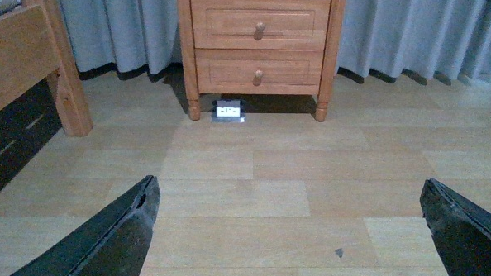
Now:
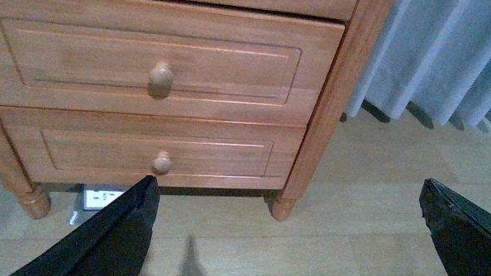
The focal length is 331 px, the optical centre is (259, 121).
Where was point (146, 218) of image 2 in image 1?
on the gripper
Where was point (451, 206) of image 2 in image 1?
on the gripper
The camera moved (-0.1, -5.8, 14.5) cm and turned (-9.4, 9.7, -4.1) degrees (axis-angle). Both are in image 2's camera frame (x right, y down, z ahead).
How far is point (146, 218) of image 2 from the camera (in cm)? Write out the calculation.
Same point in image 1: it moves with the camera, so can't triangulate
Depth by eye ≈ 9.1 cm
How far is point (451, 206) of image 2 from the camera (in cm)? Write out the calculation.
Same point in image 1: it moves with the camera, so can't triangulate
Depth by eye ≈ 8.7 cm
